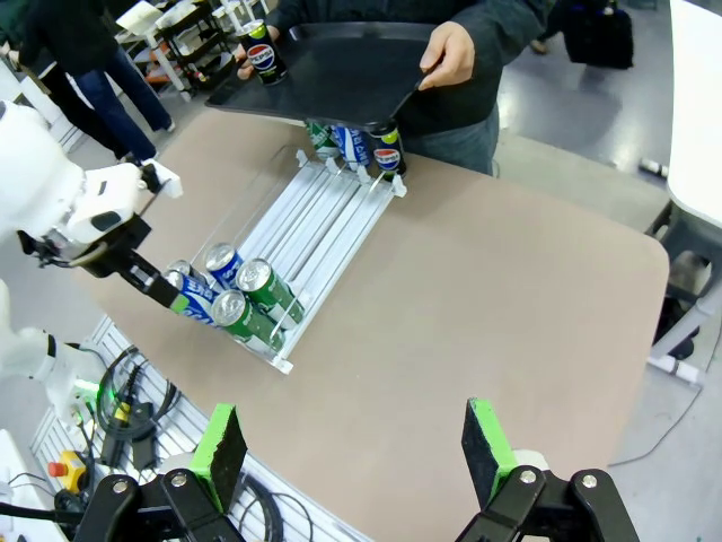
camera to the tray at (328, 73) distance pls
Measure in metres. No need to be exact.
0.60 m.
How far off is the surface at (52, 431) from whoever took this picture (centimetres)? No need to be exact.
84 cm.
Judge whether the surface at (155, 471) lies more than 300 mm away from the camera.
Yes.
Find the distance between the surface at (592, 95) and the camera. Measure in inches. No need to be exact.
76 in.
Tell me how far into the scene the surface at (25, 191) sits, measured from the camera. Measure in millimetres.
277 mm.
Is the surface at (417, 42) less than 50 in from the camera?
Yes.
